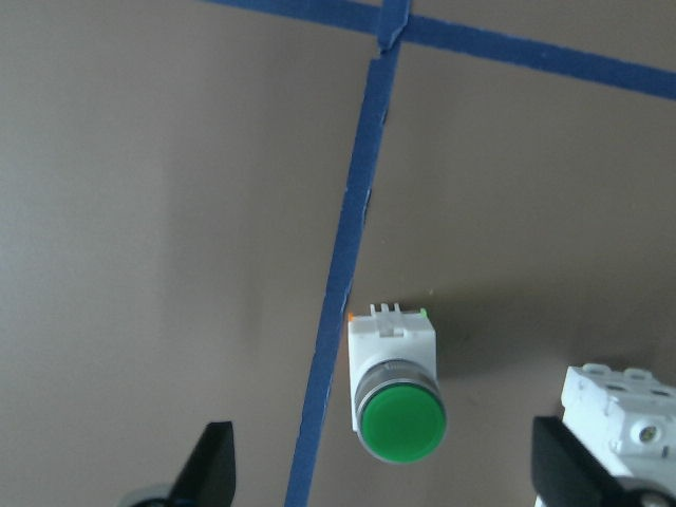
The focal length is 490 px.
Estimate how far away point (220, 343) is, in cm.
20.3
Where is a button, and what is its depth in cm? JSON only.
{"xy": [395, 381], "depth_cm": 14.2}
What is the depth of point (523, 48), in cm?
18.0
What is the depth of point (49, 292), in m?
0.199
